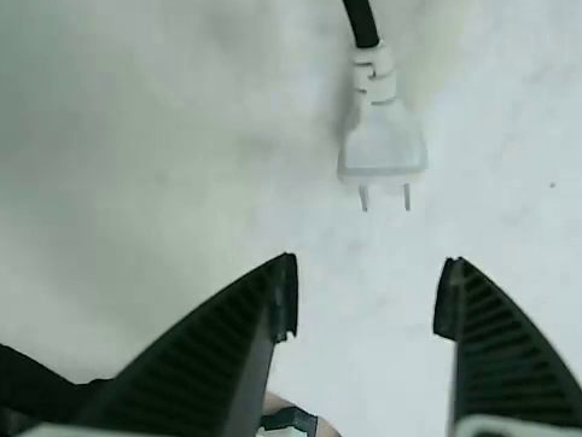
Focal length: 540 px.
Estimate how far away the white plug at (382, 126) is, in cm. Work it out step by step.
Actual size ≈ 1.9 cm
Edge pixels: (344, 126), (419, 126)
Size in pixels = 419 - 344 = 75 px
Depth = focal length · actual size / size in pixels = 540 · 1.9 / 75 = 13.7 cm
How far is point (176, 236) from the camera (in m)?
0.18
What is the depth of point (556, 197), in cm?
15.3
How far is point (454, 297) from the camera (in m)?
0.11
